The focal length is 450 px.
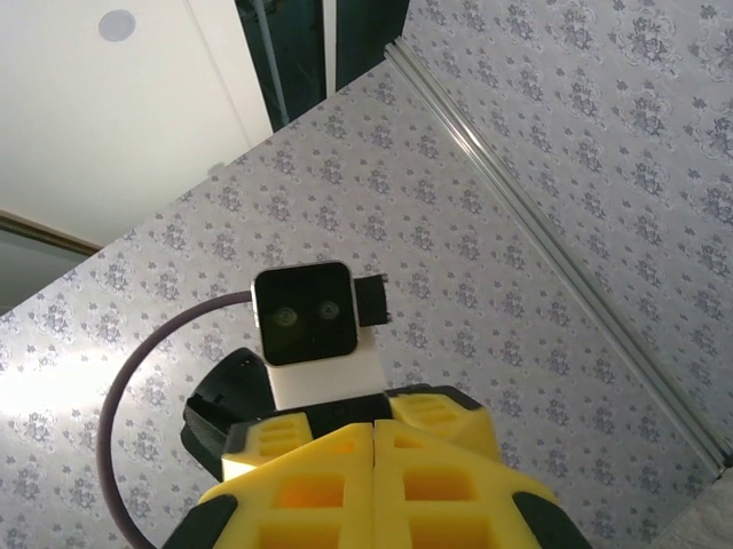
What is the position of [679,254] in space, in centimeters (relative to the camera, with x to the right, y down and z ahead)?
(41.9, -2.8, 59.5)

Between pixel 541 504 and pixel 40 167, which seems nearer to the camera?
pixel 541 504

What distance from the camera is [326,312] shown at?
19.4 centimetres

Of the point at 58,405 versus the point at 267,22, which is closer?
the point at 58,405

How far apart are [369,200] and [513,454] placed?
51.3cm

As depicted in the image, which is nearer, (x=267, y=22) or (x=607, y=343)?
(x=607, y=343)

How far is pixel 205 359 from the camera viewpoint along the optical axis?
29.54 inches

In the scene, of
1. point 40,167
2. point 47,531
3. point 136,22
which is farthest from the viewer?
point 40,167

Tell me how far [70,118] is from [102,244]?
119.2 cm

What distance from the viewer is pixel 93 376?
73.1 cm

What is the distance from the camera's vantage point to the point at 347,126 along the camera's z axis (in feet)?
2.72

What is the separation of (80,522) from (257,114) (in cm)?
267.3

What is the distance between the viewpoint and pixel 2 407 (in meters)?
0.71

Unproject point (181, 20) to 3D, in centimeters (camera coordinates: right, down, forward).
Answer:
(-80.5, -110.2, 191.1)

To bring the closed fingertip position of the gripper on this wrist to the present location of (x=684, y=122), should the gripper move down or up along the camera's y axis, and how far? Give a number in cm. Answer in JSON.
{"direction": "up", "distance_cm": 19.9}

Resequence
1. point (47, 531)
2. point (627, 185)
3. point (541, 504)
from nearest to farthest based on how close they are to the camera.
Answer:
1. point (541, 504)
2. point (627, 185)
3. point (47, 531)

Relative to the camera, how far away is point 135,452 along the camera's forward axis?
0.72 m

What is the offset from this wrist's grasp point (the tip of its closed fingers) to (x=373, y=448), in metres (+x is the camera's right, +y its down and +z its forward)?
(0.000, -0.005, -0.015)

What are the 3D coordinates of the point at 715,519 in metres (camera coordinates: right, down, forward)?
(0.525, 0.371, 0.671)

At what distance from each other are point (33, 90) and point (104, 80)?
0.27 meters

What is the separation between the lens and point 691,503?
781 millimetres

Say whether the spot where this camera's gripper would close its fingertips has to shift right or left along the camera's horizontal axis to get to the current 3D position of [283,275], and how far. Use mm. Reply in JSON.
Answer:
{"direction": "left", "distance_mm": 37}

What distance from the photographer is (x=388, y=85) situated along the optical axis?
33.33 inches

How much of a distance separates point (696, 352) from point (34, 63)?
86.12 inches

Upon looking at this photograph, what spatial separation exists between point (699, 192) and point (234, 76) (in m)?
2.45

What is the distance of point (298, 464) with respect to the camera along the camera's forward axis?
7.3cm

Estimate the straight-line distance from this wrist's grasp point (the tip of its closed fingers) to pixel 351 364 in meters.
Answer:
0.10
